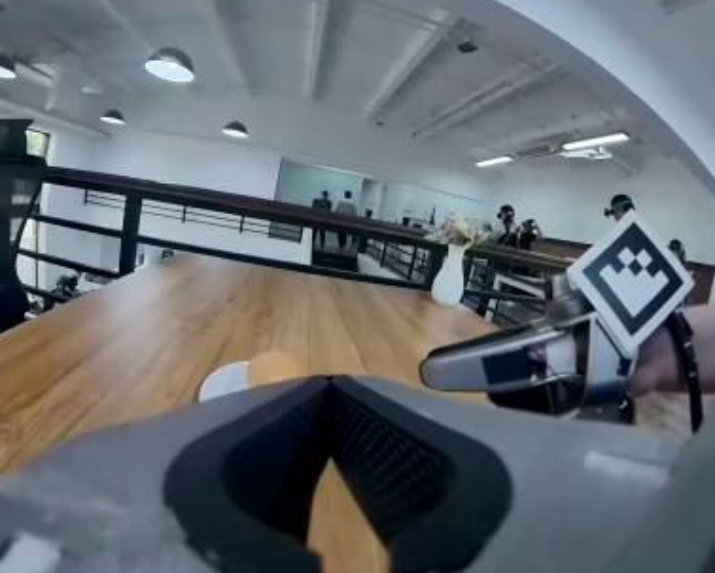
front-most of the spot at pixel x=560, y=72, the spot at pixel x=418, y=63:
the spot at pixel x=560, y=72
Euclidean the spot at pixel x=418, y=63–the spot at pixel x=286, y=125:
2.7 meters
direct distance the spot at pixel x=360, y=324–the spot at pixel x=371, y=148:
5.3 meters
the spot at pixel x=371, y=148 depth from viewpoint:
5.2 meters
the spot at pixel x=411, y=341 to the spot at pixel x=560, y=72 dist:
4.2 meters
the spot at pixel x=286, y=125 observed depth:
4.7 meters
